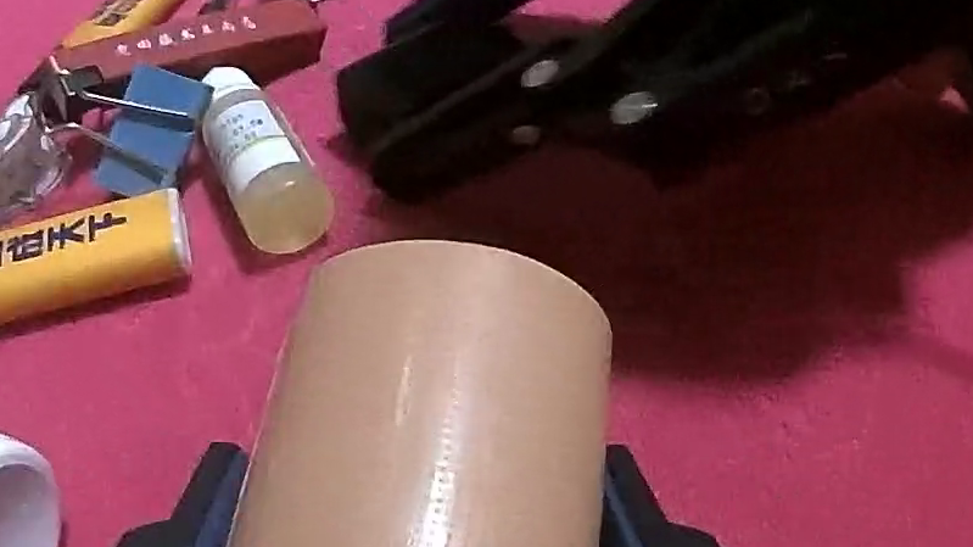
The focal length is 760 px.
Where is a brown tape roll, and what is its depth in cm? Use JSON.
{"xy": [420, 496], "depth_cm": 8.4}
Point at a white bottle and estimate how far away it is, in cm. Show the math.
Pixel: (278, 194)
Edges: (222, 179), (296, 137)
Span in pixels = √((296 − 222)² + (179 − 137)²) = 85 px
Physical span ≈ 1.8 cm
Distance = focal length × physical span / span in pixels = 760 × 1.8 / 85 = 16.1 cm
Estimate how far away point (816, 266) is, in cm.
16.2
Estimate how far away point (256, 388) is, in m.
0.143
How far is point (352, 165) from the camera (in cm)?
18.3
